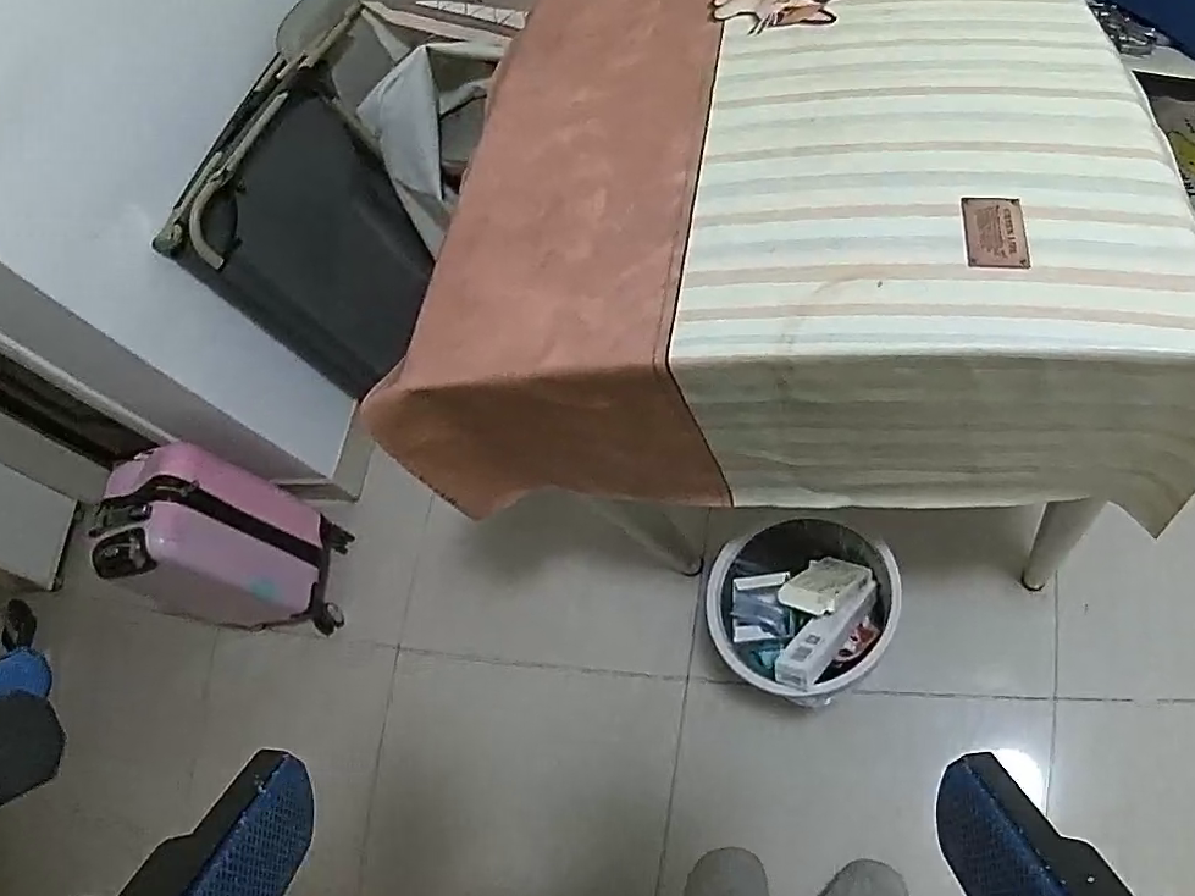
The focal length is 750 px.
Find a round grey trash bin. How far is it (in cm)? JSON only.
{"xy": [743, 667], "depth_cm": 91.6}
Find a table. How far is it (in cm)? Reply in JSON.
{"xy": [873, 227], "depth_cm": 53.6}
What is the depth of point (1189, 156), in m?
1.088
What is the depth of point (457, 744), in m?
1.294
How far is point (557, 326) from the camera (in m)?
0.609
